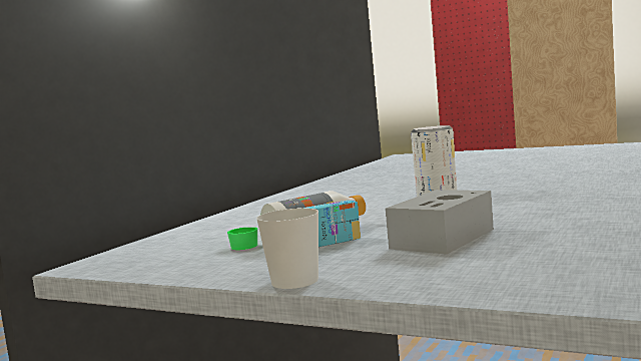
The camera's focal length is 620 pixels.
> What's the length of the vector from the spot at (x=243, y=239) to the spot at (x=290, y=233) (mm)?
Approximately 216mm.
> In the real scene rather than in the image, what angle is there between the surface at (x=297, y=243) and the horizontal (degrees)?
Approximately 84°.
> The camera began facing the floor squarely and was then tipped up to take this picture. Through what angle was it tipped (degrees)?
Approximately 83°.
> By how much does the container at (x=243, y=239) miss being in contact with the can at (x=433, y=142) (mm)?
Approximately 290mm.
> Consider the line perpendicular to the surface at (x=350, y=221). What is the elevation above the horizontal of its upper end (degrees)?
Approximately 0°.
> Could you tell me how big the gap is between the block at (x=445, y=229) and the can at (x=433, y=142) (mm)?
Approximately 144mm.
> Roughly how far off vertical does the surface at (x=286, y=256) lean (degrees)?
Approximately 6°.
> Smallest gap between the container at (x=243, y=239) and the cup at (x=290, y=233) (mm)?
Approximately 153mm.
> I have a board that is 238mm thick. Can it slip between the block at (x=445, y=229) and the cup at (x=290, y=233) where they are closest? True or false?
False.
